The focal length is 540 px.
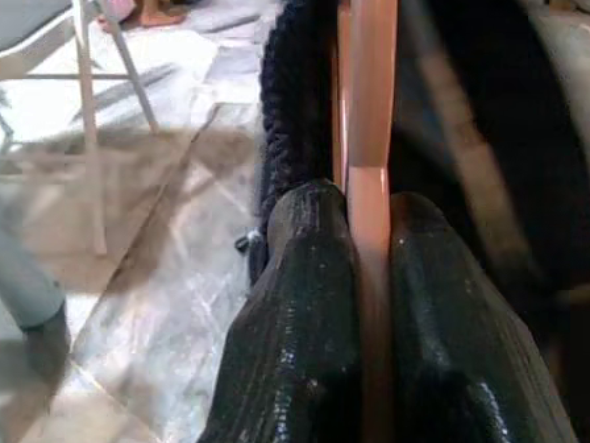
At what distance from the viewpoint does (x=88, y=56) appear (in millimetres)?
1015

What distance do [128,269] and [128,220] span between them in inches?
5.47

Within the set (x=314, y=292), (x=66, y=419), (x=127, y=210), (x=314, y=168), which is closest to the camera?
(x=314, y=292)

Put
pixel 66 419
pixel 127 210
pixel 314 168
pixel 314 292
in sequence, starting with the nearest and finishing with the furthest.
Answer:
1. pixel 314 292
2. pixel 314 168
3. pixel 66 419
4. pixel 127 210

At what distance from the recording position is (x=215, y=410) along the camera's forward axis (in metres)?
0.059

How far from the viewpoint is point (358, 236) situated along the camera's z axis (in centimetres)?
7.8

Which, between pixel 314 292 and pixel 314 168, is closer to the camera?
pixel 314 292

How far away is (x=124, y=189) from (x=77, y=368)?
45.0cm

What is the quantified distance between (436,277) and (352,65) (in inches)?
1.35

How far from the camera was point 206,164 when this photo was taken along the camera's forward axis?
1.292 m

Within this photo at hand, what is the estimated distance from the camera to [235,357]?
61 mm

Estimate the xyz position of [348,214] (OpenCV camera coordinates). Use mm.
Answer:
(8, -1, 82)

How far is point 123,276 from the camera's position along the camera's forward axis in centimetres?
106.1

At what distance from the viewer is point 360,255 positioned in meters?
0.077

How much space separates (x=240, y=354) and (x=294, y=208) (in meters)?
0.027

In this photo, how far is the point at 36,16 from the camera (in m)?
0.945

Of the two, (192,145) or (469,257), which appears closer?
(469,257)

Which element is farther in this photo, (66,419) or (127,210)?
(127,210)

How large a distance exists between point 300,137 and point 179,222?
1.073 meters

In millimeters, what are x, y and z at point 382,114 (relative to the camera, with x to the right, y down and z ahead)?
(13, -16, 80)

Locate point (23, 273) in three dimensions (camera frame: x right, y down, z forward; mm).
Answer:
(-460, 88, 930)

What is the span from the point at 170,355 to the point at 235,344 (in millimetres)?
918

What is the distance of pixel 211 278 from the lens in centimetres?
104.2
